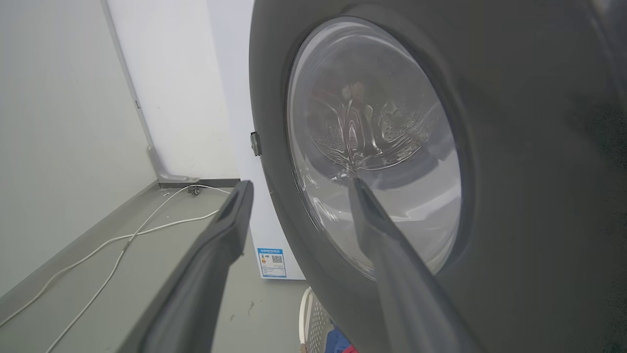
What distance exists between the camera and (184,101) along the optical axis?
107.5 cm

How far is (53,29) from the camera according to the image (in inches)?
28.69

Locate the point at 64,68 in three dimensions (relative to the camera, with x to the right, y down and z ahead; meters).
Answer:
(-0.841, -0.344, 0.772)

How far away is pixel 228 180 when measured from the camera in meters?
1.243

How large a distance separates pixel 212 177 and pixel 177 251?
464 mm

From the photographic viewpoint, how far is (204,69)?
1005 mm

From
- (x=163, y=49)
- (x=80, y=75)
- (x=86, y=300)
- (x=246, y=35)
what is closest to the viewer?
(x=246, y=35)

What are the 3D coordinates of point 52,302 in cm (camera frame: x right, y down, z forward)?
(-79.4, 40.9, 68.1)

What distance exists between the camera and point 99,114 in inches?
35.68

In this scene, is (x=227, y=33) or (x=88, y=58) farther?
(x=88, y=58)

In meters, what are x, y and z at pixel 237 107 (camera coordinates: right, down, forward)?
(-0.144, -0.121, 0.466)

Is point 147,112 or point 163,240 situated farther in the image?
point 147,112

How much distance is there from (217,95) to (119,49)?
17.81 inches

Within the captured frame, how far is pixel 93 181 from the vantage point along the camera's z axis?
2.903 ft

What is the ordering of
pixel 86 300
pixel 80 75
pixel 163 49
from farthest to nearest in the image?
pixel 163 49
pixel 80 75
pixel 86 300

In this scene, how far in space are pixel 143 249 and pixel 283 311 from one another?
0.621 metres

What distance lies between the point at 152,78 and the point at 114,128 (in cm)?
26.8

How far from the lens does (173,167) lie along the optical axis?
1235 millimetres

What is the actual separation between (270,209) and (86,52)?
944 mm

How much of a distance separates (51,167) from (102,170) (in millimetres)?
181

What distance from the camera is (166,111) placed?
3.615 ft

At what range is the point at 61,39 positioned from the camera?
75.7 cm
